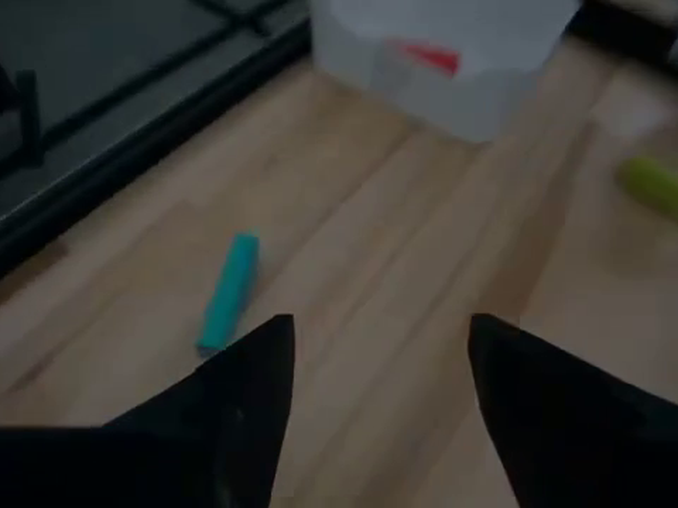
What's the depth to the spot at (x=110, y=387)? I'd estimate 25.6 cm.
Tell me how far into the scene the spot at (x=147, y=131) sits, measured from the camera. I'd say 34.0 cm.
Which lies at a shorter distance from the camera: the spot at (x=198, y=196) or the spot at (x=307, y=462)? The spot at (x=307, y=462) is closer.
